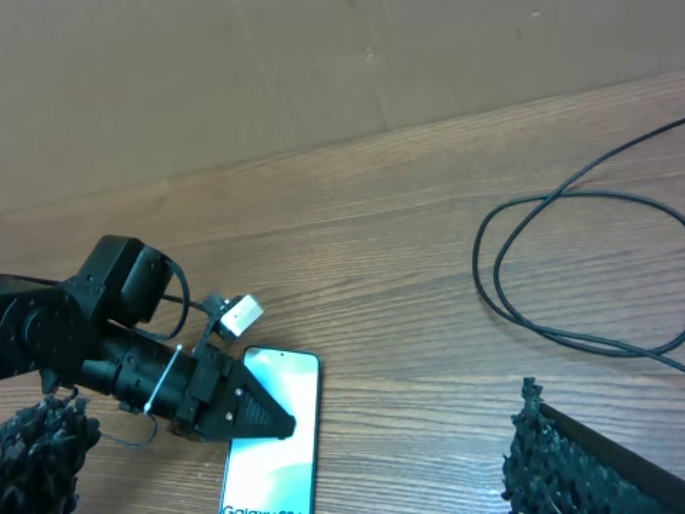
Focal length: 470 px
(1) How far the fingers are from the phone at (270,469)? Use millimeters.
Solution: 342 millimeters
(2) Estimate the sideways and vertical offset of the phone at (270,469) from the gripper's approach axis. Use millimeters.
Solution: left 29 millimeters; down 264 millimeters
